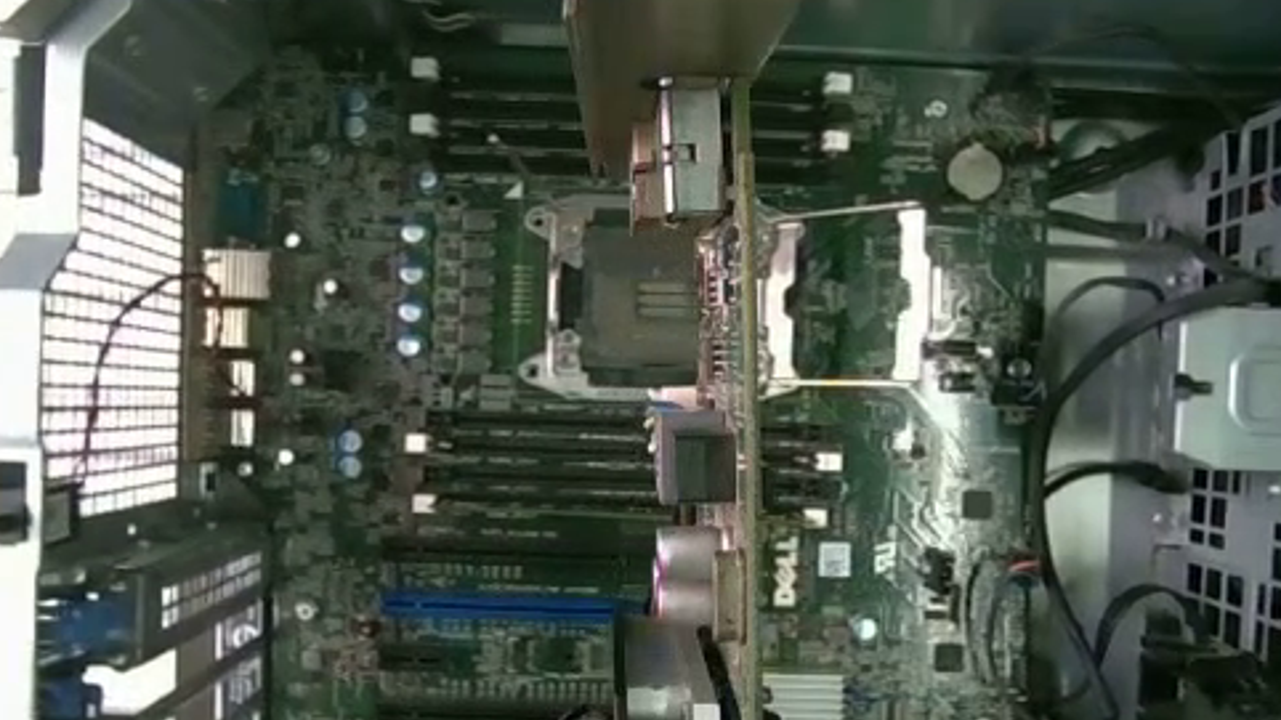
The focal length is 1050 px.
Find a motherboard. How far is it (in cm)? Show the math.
Position in the image: (474, 346)
Edge pixels: (236, 451), (1018, 454)
Size in pixels = sqrt((1018 - 236)^2 + (454 - 451)^2) = 782 px
True size: about 28.9 cm
Distance = focal length * true size / size in pixels = 1050 * 28.9 / 782 = 38.8 cm
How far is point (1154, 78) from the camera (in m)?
0.385
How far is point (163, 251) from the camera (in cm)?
33.6
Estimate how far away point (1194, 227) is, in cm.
39.9
